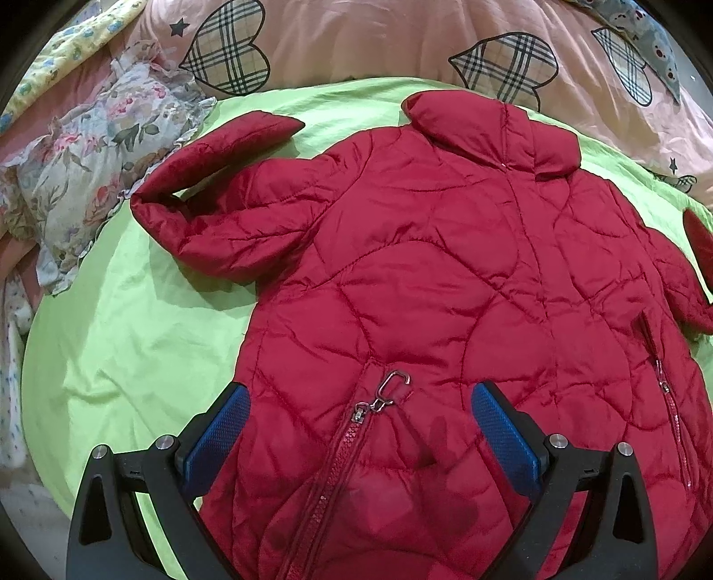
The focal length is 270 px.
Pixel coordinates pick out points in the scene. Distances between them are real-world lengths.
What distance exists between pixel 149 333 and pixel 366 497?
244 mm

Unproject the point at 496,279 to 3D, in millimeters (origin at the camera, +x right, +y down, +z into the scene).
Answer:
(105, -15, 195)

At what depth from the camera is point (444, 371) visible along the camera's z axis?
0.546 ft

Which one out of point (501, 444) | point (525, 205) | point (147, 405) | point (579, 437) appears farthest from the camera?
point (525, 205)

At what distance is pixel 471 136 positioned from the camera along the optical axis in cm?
27.8

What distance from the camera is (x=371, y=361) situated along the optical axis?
0.577 ft

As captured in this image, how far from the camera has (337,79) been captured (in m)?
0.365

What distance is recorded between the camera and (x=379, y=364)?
17.4 cm

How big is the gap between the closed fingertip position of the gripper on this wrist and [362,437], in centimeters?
5.0

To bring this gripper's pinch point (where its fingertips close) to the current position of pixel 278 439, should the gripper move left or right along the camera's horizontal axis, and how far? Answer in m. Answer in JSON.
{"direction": "left", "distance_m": 0.046}

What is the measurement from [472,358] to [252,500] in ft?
0.532

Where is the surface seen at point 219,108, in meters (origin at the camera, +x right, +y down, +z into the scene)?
(-0.248, -0.341, 0.368)

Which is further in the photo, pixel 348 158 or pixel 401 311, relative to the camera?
pixel 348 158

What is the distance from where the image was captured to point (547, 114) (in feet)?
1.102

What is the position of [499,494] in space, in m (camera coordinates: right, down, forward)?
(0.089, 0.123, 0.127)

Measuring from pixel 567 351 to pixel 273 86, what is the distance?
569mm

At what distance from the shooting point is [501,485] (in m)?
0.130

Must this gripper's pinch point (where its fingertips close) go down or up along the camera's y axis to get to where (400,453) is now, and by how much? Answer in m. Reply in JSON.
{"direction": "down", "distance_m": 0.055}

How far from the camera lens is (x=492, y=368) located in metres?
0.164

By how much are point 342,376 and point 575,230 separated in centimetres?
28.7

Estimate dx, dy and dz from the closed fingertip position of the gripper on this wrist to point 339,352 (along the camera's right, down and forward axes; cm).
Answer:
(-1.2, 0.0, 4.7)

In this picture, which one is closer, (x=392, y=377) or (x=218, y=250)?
(x=392, y=377)

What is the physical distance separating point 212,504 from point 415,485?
0.409 feet

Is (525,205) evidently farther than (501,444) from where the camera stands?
Yes

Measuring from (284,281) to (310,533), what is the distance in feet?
0.591

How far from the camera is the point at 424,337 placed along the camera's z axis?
0.175m

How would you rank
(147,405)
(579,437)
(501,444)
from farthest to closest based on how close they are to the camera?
(147,405), (579,437), (501,444)
